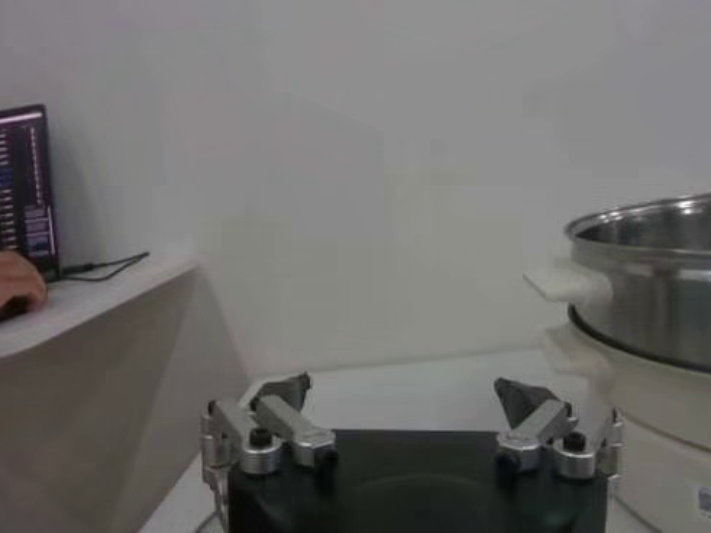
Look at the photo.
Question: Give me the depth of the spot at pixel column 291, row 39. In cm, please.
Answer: about 67.0 cm

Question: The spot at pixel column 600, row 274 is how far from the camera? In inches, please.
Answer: about 12.5 in

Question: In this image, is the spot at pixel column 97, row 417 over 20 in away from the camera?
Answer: yes

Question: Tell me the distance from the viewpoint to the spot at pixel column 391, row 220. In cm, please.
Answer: about 69.7 cm

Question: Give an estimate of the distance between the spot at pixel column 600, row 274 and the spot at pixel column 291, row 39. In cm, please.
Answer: about 54.2 cm

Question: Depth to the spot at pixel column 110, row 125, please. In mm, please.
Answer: about 737 mm

